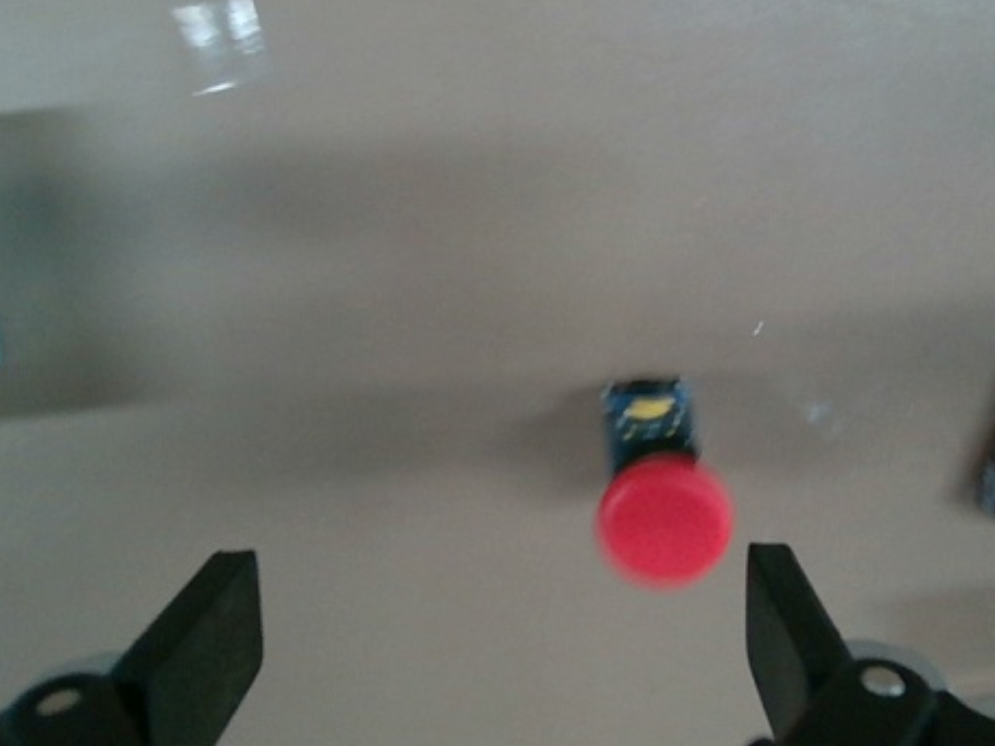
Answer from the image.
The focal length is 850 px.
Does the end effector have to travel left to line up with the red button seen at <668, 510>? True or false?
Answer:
false
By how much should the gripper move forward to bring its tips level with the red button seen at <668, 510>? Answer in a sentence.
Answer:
Along the tool axis, the red button seen at <668, 510> sits beyond the tool tip by 0.074 metres.
